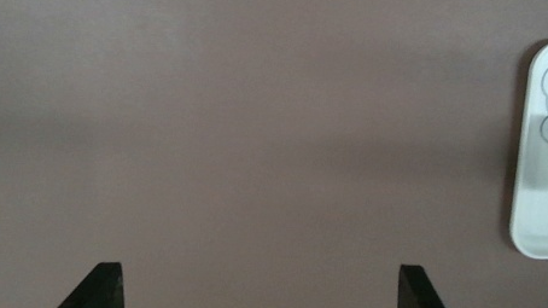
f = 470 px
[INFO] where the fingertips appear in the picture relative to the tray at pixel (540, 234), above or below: below
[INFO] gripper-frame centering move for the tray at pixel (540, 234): right 266 mm and down 90 mm
